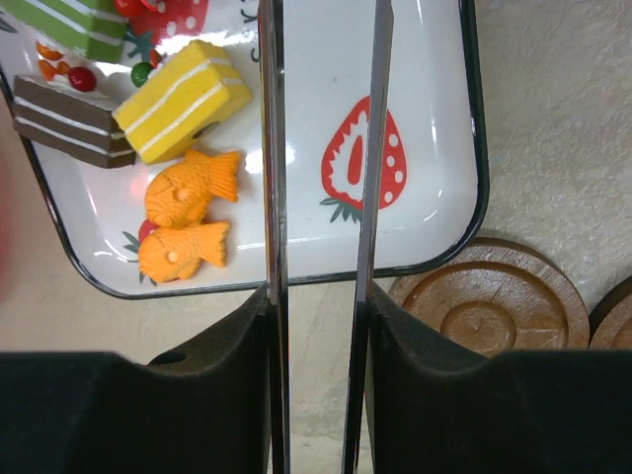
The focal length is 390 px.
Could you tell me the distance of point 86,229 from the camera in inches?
10.20

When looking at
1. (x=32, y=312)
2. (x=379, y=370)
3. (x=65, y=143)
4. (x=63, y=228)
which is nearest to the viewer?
(x=379, y=370)

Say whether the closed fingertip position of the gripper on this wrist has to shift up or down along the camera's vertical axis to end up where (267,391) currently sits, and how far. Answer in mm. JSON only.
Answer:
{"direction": "down", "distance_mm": 22}

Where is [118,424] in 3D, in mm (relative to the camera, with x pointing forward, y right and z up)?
(35, -19, -17)

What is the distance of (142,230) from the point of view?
0.26 m

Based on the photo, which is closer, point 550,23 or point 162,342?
point 550,23

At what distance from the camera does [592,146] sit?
183 millimetres

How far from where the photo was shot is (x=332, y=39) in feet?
0.63

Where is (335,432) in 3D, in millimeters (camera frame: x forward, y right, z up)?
(276, 9, -136)

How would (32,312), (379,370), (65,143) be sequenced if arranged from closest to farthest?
(379,370) → (65,143) → (32,312)

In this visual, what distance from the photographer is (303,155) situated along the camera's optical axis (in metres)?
0.21

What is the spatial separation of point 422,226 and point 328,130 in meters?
0.07

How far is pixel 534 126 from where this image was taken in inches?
7.35

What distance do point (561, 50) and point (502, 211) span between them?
7.8 centimetres

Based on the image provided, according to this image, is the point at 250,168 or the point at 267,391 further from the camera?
the point at 250,168

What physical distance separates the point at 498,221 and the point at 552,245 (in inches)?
1.20

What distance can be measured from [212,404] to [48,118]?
9.05 inches

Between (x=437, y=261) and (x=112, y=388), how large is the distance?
183 mm

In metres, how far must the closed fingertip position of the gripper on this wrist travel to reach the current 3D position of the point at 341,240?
0.08

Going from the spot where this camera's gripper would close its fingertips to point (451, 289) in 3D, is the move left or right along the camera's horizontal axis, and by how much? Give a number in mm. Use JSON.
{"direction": "right", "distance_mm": 72}

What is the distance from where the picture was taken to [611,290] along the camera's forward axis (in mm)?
200

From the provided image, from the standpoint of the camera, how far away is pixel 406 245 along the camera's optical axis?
0.21m

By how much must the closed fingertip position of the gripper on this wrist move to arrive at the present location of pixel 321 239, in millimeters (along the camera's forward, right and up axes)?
(77, 0, 17)

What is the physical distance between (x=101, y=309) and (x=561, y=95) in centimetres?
32.5

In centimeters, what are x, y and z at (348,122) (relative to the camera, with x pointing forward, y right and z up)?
(20.3, 1.3, 6.3)

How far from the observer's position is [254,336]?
9.0cm

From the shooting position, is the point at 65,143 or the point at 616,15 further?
the point at 65,143
